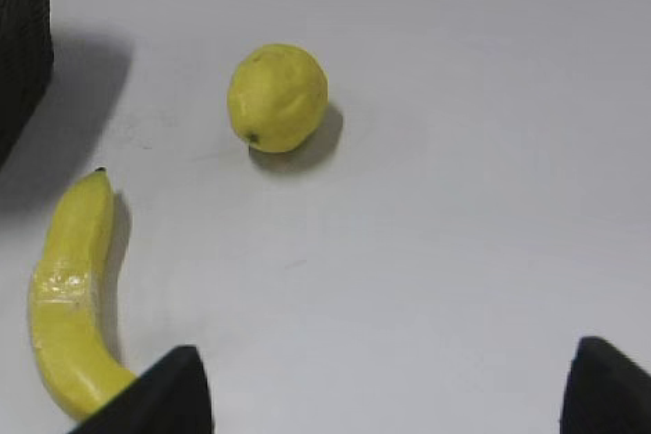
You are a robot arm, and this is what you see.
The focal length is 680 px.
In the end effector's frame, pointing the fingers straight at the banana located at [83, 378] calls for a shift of 14.2 cm to the left and 11.2 cm down.
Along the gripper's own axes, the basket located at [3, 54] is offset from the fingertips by 22.0 cm to the left, 1.6 cm up and 31.8 cm forward.
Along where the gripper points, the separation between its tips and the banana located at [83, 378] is 17.4 cm.
